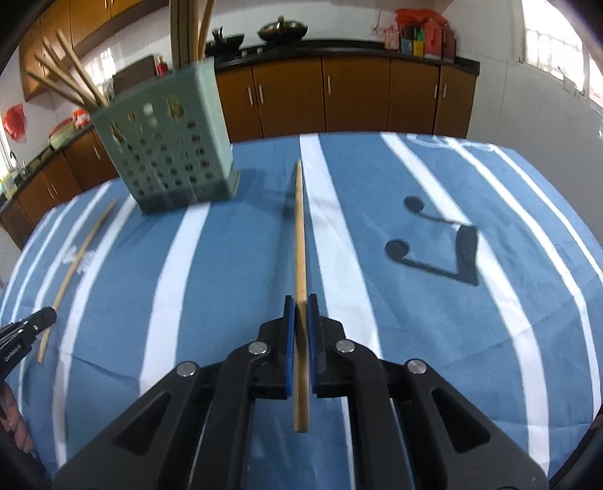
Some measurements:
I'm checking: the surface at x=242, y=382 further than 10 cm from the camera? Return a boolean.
False
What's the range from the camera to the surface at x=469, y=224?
18.6 cm, roughly.
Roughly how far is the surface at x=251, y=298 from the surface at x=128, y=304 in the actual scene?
Close to 11.6 cm.
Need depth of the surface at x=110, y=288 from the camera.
16.8 cm, roughly.
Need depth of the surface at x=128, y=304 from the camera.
15.6 cm, roughly.
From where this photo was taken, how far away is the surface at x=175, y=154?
The depth is 19.1 cm.
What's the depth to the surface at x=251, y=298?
That's 15.6 cm.
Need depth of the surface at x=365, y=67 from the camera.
Close to 100.6 cm.
